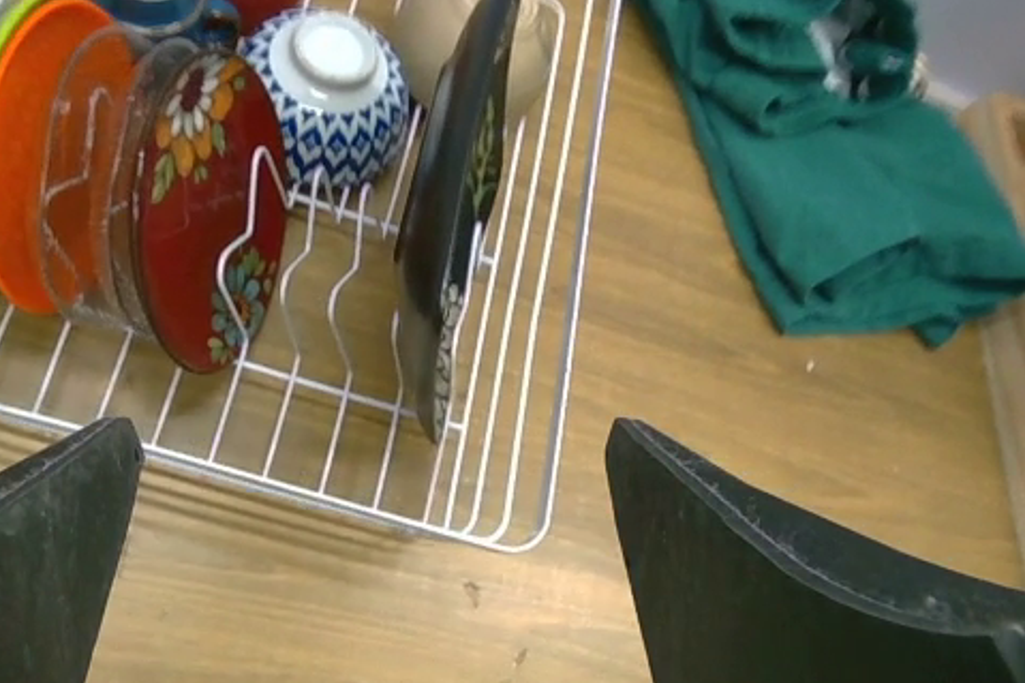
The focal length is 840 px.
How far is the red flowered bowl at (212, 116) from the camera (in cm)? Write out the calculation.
Physical size ≈ 15.5 cm
Opposite edges: (210, 50), (210, 371)
Apparent size = 371 − 50 = 321 px
Distance = focal length × physical size ÷ apparent size = 840 × 15.5 ÷ 321 = 40.6 cm
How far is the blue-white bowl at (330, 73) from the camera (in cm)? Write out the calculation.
Physical size ≈ 10.4 cm
Opposite edges: (303, 9), (367, 180)
Apparent size = √((367 − 303)² + (180 − 9)²) = 183 px
Distance = focal length × physical size ÷ apparent size = 840 × 10.4 ÷ 183 = 47.7 cm
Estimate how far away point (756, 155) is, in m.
0.617
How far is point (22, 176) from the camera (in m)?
0.364
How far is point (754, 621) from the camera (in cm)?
8.8
